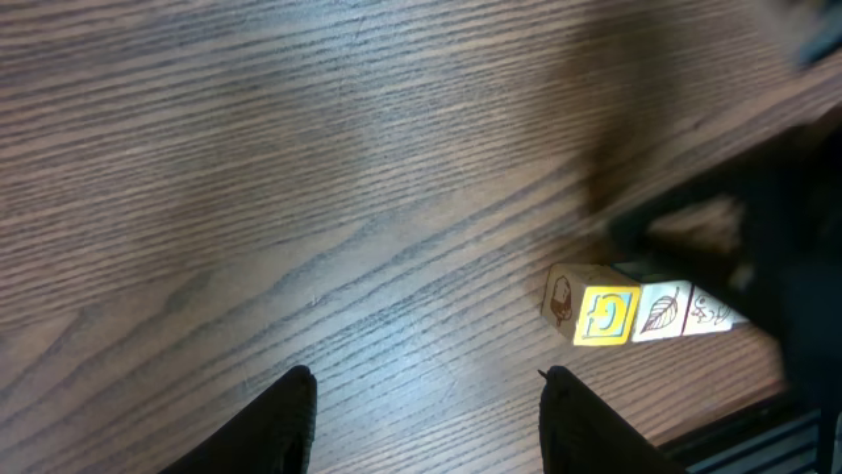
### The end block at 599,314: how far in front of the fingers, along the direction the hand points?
roughly 3.5 in

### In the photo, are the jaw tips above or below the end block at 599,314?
below

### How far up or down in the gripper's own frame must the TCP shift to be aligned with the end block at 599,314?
1.7 in down

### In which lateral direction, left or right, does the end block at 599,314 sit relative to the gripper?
right

